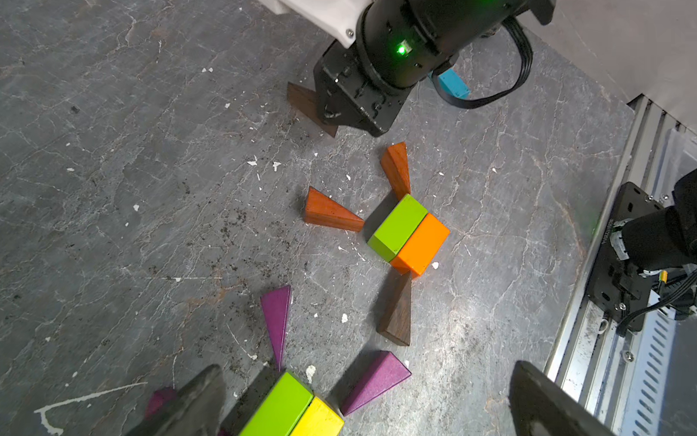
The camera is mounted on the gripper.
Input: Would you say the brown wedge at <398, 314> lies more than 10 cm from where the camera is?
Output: Yes
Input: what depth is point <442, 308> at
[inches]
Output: That's 11.5 in.
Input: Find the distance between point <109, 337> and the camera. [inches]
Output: Maybe 9.6 in.
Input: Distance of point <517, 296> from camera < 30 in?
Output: Yes
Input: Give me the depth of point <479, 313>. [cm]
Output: Close to 29.7 cm.
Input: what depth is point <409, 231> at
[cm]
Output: Maybe 28.5 cm.
